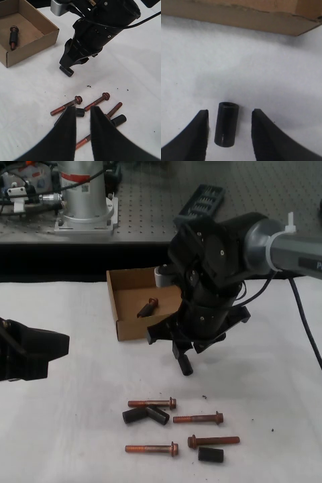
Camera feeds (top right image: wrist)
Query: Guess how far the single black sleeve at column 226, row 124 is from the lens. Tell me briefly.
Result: Depth: 14.1 centimetres.
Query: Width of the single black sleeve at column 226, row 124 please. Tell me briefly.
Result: I'd put it at 1.8 centimetres.
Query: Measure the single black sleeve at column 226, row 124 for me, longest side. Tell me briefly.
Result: Looks like 3.8 centimetres.
